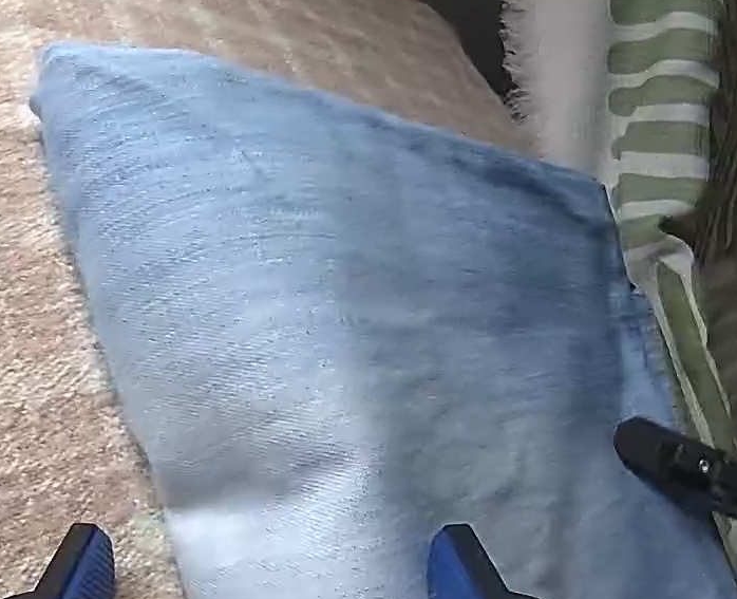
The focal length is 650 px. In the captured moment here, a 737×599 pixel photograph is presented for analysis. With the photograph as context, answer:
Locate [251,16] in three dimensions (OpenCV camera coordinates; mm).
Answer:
(-50, -133, 282)

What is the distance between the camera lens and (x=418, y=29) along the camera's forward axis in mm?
482

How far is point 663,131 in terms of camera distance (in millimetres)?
522

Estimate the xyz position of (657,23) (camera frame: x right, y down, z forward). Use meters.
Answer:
(0.270, -0.254, 0.520)

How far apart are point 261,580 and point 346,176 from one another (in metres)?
0.096

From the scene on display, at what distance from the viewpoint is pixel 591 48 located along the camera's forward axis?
53.3 cm

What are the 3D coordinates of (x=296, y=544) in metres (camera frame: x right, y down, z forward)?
(-0.012, 0.044, 0.112)

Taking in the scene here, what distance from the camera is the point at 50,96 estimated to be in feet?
0.451

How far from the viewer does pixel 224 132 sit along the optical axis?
0.142 meters

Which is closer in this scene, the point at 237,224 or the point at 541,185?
the point at 237,224

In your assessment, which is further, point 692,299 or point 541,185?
point 692,299

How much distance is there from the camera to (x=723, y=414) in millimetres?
496

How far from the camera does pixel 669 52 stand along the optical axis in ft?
1.666

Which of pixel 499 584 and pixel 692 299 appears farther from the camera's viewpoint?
pixel 692 299

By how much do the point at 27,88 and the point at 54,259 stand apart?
60 mm

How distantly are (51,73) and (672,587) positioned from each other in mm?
252

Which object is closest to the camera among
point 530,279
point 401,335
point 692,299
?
point 401,335

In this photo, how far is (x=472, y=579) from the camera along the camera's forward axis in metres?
0.100

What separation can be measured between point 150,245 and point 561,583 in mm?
135

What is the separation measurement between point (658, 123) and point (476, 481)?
0.487 m

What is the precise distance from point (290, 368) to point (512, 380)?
0.256 feet

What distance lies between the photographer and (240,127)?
14.5 cm

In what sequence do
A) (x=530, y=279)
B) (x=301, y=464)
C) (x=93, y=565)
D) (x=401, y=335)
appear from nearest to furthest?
1. (x=93, y=565)
2. (x=301, y=464)
3. (x=401, y=335)
4. (x=530, y=279)
